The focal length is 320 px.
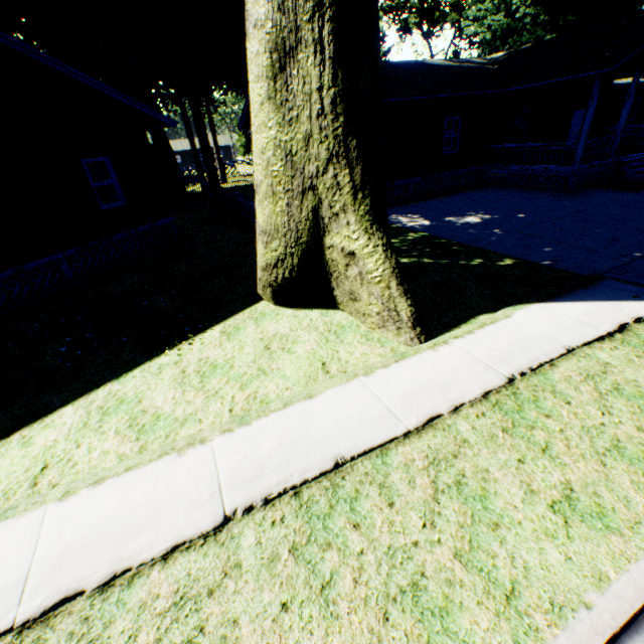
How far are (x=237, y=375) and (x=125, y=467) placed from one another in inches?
78.4

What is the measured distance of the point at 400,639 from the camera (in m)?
2.32

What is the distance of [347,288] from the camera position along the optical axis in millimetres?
6484

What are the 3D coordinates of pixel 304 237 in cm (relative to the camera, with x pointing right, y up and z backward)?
(-36, 171, -654)

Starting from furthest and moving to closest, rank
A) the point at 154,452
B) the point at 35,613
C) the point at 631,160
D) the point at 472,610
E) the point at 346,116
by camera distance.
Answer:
the point at 631,160 → the point at 346,116 → the point at 154,452 → the point at 35,613 → the point at 472,610

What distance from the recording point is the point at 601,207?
12.0 m

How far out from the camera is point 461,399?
428cm

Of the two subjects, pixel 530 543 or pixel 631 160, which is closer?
pixel 530 543

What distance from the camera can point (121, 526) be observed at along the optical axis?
3.27m

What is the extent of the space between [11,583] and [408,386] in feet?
15.1

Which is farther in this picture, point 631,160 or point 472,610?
point 631,160

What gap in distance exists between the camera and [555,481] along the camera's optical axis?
320 cm

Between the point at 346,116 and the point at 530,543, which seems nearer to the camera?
the point at 530,543

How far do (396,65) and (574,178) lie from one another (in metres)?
11.0

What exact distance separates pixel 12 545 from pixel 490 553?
4554mm

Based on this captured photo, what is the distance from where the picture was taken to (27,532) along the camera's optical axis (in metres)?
3.32

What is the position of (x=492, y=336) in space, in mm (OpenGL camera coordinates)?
(2886, -247, -5449)

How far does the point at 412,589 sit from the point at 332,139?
20.3 feet

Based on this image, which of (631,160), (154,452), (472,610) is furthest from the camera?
(631,160)

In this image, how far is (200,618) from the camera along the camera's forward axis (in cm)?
255

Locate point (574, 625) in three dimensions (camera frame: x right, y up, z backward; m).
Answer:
(1.79, -2.16, -2.29)

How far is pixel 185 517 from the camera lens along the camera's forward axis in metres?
3.28

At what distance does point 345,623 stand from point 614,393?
13.5 feet
